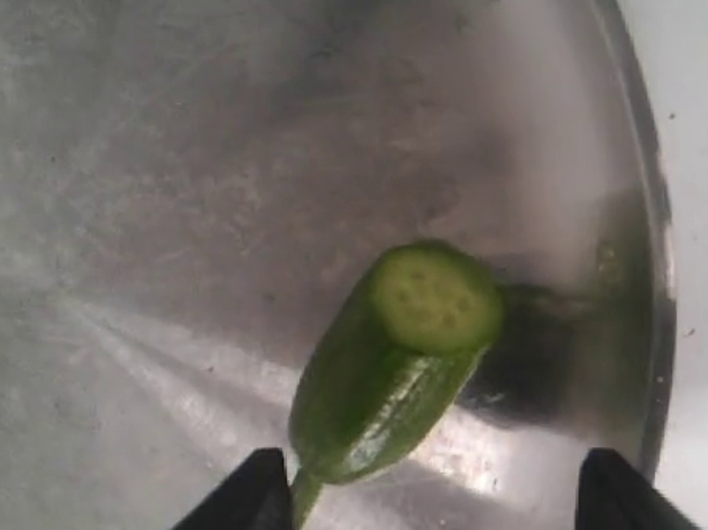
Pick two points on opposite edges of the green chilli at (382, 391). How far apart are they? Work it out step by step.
Physical span ≈ 2.8 cm
Opposite edges: (317, 344), (432, 428)
Apparent span = √((432 - 317)² + (428 - 344)²) = 142 px
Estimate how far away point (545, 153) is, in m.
0.136
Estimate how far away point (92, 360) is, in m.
0.170
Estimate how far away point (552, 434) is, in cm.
14.6
